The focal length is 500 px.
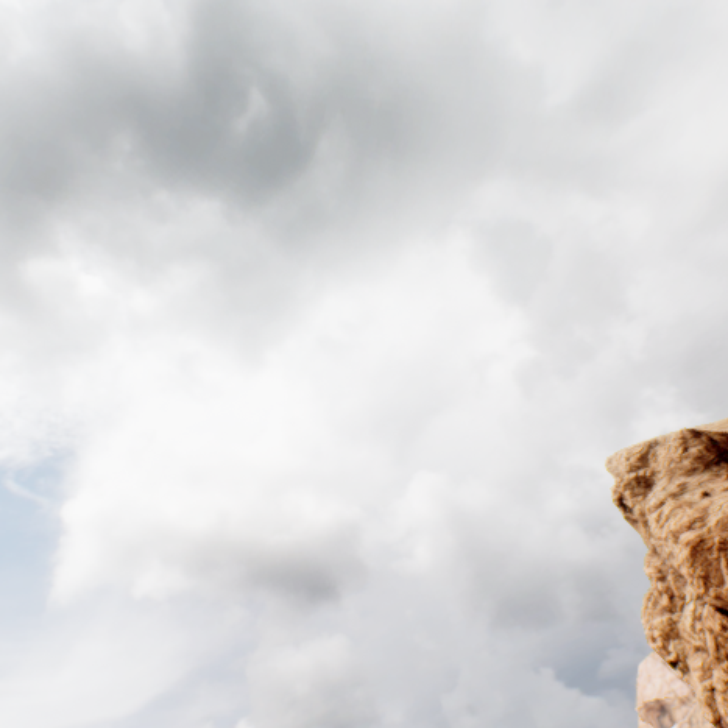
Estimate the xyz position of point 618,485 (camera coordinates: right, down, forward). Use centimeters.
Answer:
(2054, 951, 4169)

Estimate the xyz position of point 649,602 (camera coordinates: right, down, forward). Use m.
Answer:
(18.46, 15.11, 33.89)

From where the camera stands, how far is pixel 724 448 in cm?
3729

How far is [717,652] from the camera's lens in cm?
2681

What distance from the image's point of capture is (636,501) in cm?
4013

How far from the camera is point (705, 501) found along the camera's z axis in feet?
108

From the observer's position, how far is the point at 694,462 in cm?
3772

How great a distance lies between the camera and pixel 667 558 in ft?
108

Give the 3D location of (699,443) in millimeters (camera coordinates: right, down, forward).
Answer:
(24518, 5582, 38113)

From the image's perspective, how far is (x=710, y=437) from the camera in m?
38.0

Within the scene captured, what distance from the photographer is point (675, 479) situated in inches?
1494

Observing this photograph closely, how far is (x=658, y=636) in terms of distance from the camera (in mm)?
32229
